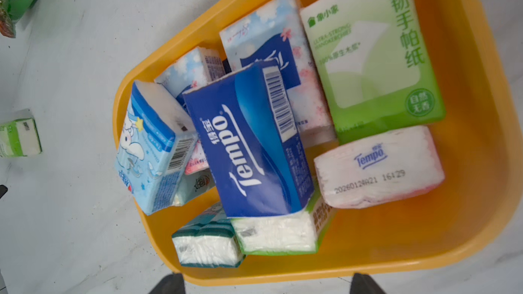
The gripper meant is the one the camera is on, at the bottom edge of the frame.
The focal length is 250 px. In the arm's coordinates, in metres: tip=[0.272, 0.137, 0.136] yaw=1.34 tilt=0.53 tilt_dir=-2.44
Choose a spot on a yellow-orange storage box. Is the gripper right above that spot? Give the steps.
Yellow-orange storage box: at (483, 75)
Where the gripper would land: (307, 228)
Gap right in the image ≈ 0.072 m
Gap up in the image ≈ 0.075 m
Image right, in the arm's axes = (cos(yaw), sin(yaw)) = (cos(1.34), sin(1.34)) = (0.229, 0.973)
Image up, in the arm's axes = (-sin(yaw), cos(yaw)) = (-0.973, 0.229)
Move = gap right × image right + gap up × image up = 0.072 × (0.229, 0.973) + 0.075 × (-0.973, 0.229) = (-0.056, 0.087) m
Goal = tip + move = (0.272, 0.137) + (-0.056, 0.087) = (0.216, 0.224) m
Length of the move = √((-0.056)² + 0.087²) = 0.103 m
Lined up (within 0.02 m)? 0.103 ≥ 0.02, so no
